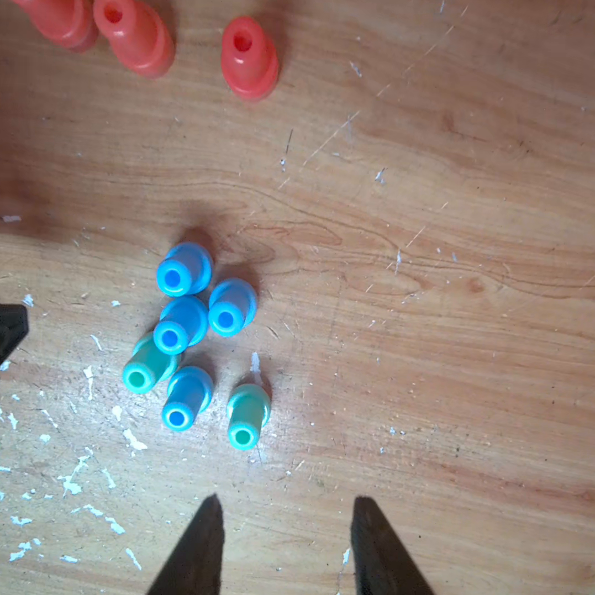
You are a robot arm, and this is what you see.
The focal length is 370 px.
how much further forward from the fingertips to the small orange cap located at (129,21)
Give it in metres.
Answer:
About 0.117 metres
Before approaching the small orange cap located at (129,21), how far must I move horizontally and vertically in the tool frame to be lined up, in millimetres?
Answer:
Left: 65 millimetres; up: 117 millimetres
